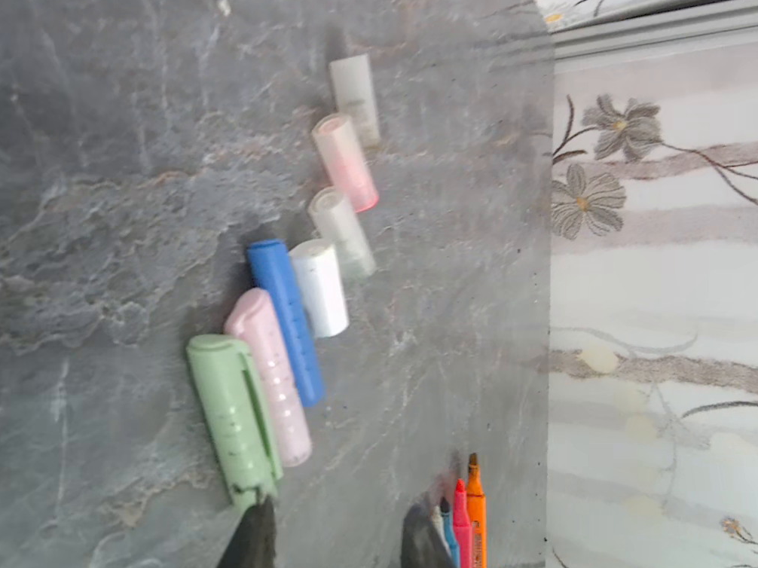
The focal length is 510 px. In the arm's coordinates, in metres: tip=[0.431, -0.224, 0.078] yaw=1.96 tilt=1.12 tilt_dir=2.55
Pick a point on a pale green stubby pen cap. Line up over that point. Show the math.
Pale green stubby pen cap: pixel (232, 419)
Where the gripper would land: (127, 464)
Offset right in the image: about 0.025 m
Offset up in the image: about 0.006 m
Image right, in the arm's axes = (cos(yaw), sin(yaw)) = (cos(1.96), sin(1.96)) = (-0.379, 0.925)
Image up, in the arm's axes = (-sin(yaw), cos(yaw)) = (-0.925, -0.379)
Move = offset right * image right + offset up * image up = 0.025 * (-0.379, 0.925) + 0.006 * (-0.925, -0.379) = (-0.015, 0.021) m
New position = tip + move = (0.431, -0.224) + (-0.015, 0.021) = (0.416, -0.203) m
Distance to move = sqrt((-0.015)^2 + 0.021^2) = 0.026 m
Lined up before the move (within 0.02 m)? 0.026 >= 0.02, so no
